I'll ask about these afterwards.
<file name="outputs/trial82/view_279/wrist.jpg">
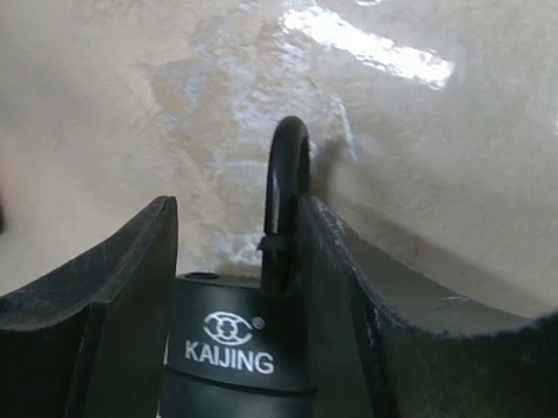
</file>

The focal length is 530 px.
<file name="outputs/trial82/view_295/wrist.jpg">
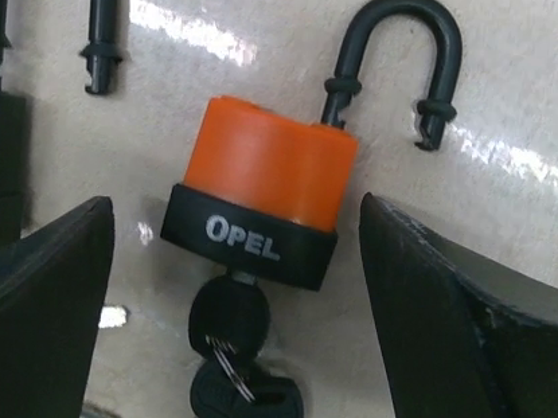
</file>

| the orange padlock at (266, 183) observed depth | 14cm |
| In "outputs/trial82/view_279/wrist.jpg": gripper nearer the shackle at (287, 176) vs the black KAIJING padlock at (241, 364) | The shackle |
